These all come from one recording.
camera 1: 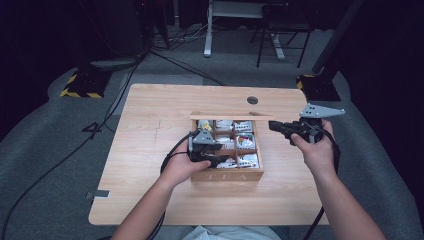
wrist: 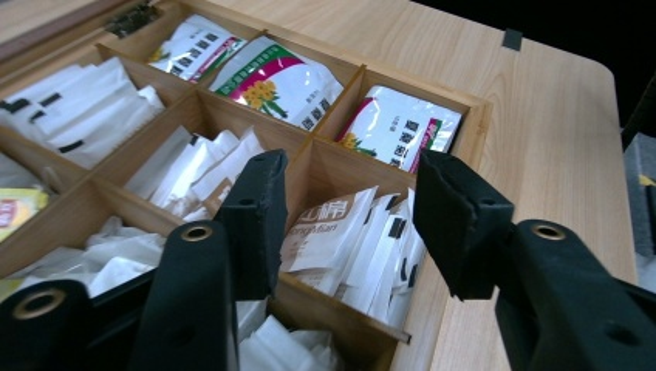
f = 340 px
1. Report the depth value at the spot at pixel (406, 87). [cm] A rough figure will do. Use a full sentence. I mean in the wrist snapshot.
The range from the camera to the spot at pixel (406, 87) is 20 centimetres.
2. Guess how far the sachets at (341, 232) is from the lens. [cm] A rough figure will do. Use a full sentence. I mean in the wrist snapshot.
From where the picture was taken, the sachets at (341, 232) are about 15 centimetres away.
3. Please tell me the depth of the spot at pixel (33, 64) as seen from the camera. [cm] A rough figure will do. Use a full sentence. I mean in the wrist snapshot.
In camera coordinates, the spot at pixel (33, 64) has a depth of 17 centimetres.
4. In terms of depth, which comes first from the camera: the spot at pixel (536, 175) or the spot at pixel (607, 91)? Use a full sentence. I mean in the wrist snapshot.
Between the spot at pixel (536, 175) and the spot at pixel (607, 91), the lens is nearest to the spot at pixel (536, 175).
